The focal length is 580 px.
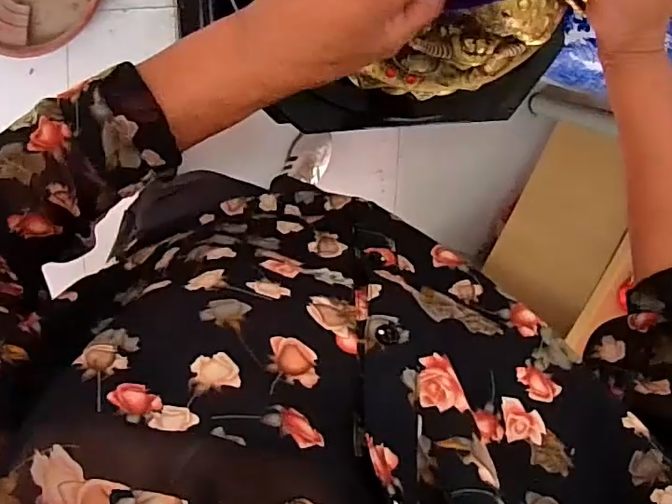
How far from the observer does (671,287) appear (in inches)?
12.63

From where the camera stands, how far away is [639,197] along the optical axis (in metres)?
0.330

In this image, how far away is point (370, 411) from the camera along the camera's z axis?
0.743 ft

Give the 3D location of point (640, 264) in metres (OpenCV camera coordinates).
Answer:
(0.205, 0.011, 0.349)

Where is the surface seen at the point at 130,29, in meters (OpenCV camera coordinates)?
(-0.480, -0.514, 1.207)

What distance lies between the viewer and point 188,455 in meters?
0.182

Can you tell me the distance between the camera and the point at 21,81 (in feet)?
3.677

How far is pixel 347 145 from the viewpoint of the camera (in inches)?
56.85

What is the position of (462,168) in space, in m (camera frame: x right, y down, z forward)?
(0.339, -0.220, 1.501)

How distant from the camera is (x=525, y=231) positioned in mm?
1558

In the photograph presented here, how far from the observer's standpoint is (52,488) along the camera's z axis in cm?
15.9

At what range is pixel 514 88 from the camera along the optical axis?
2.016ft
